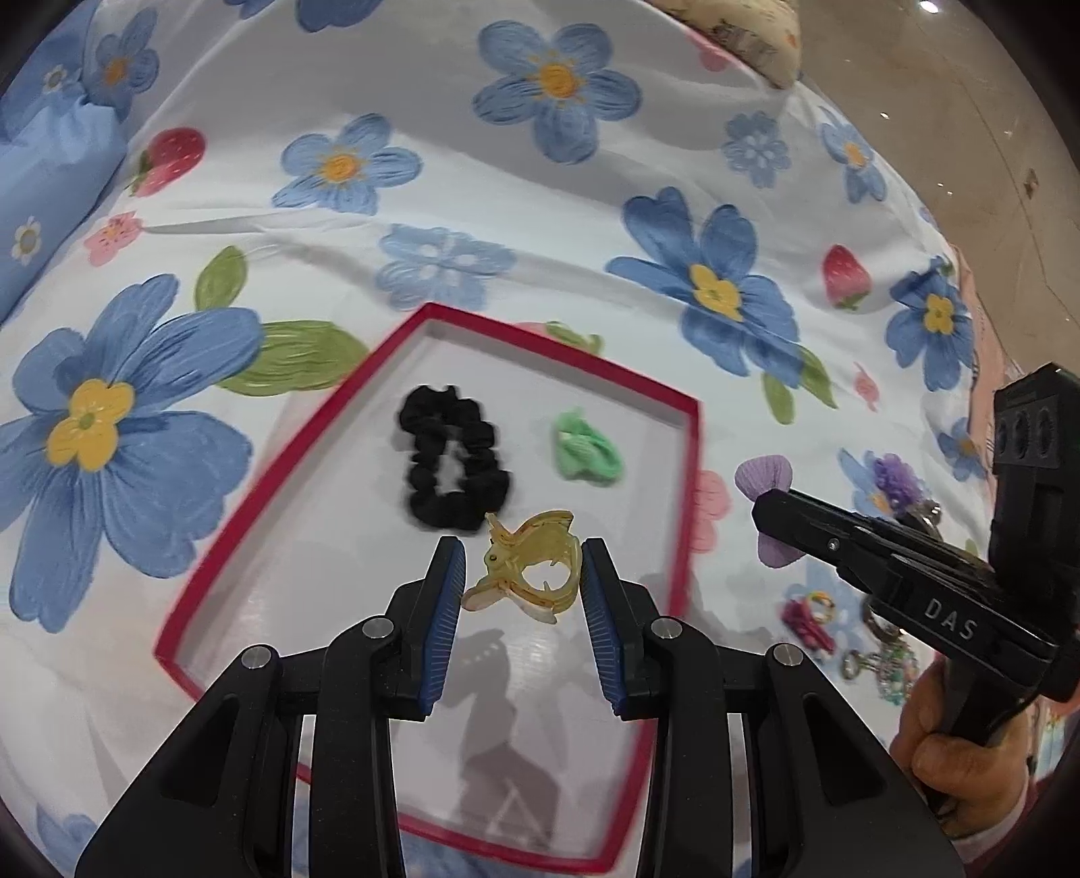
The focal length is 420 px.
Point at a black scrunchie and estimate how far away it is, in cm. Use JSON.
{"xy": [437, 416], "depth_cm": 23.8}
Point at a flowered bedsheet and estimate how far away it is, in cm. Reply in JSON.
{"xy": [579, 172], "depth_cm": 37.0}
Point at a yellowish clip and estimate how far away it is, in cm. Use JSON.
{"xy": [545, 537], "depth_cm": 11.9}
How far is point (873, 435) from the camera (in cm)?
42.1
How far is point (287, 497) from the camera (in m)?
0.197
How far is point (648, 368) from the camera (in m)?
0.323
